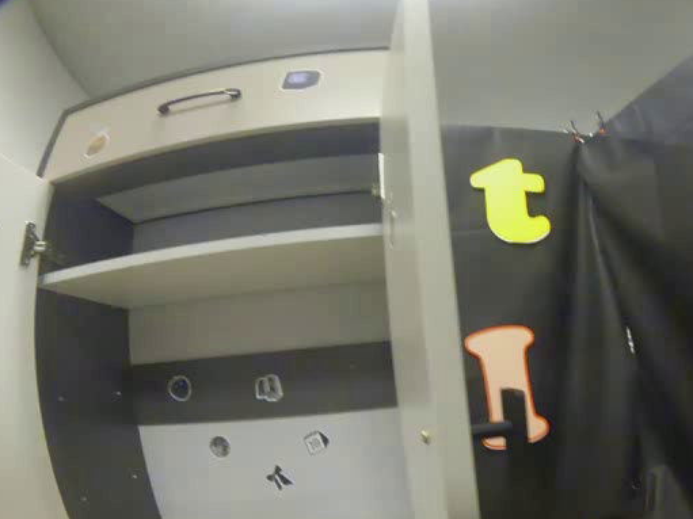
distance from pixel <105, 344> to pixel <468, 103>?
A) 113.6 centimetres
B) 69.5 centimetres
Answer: A
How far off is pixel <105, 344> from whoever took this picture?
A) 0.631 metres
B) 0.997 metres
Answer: A
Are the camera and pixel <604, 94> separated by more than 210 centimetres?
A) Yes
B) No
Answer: B
